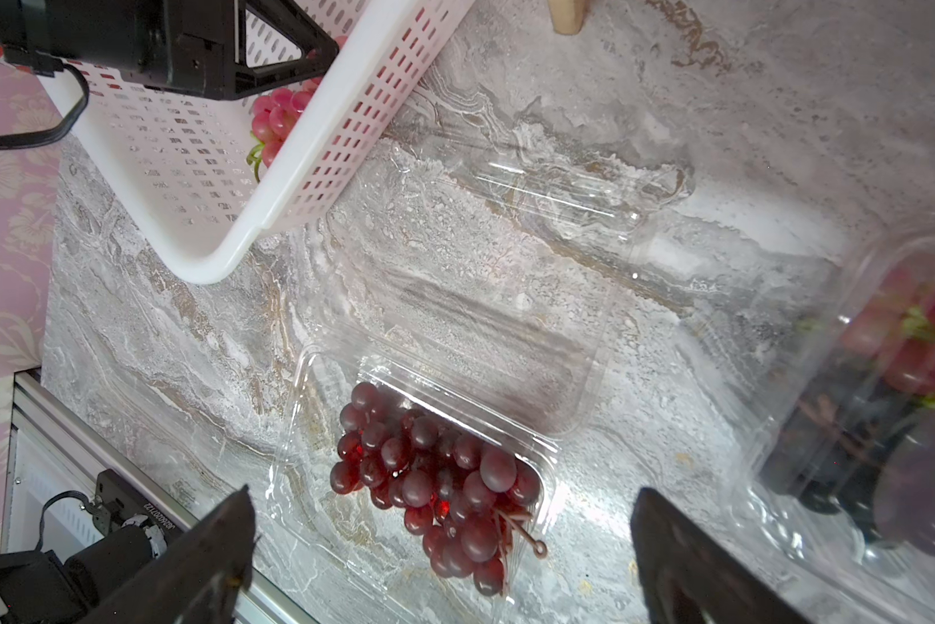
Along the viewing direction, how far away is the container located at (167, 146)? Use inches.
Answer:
10.2 inches.
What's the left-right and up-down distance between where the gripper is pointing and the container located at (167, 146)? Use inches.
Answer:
7.2 inches to the left / 2.2 inches up.
